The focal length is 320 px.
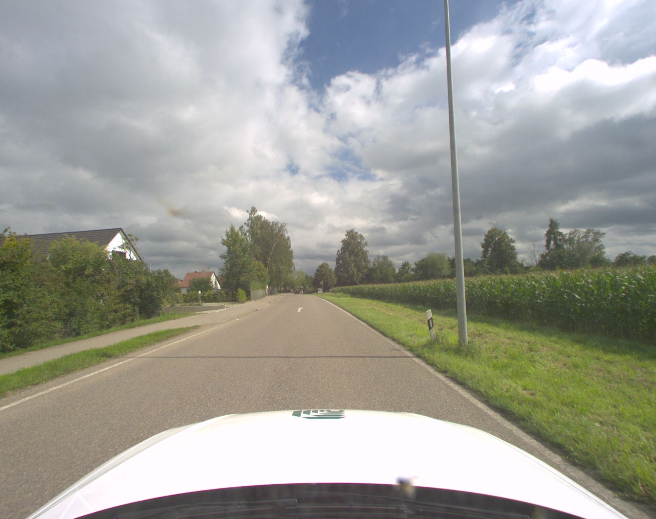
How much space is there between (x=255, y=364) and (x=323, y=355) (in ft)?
5.24

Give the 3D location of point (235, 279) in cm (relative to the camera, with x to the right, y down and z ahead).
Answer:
(-1185, 257, 4025)

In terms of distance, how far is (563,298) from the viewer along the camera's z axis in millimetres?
11395

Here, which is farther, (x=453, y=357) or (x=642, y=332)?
(x=642, y=332)

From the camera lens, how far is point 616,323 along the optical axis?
9.48m

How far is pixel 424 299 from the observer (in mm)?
25123

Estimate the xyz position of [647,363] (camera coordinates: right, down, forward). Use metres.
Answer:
(6.20, 2.02, 6.39)

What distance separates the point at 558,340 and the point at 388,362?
18.3 ft

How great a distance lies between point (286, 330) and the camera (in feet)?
39.6

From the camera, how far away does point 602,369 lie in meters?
6.12

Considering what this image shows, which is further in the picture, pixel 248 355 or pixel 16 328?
pixel 16 328

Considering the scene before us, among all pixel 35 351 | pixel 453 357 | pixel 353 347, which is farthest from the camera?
pixel 35 351

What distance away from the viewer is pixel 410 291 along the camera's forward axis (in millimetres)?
28656

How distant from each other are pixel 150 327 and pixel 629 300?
59.9 feet

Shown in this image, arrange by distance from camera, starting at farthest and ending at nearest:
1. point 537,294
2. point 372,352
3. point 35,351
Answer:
1. point 537,294
2. point 35,351
3. point 372,352

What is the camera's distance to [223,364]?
6.38m

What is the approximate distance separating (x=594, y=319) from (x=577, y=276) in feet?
7.03

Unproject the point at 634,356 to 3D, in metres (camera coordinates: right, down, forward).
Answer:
(6.70, 2.12, 7.20)

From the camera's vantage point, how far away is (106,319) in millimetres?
16443

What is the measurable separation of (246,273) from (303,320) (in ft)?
88.6

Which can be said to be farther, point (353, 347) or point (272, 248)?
point (272, 248)

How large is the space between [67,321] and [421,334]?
15281 millimetres

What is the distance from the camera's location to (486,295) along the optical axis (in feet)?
52.9
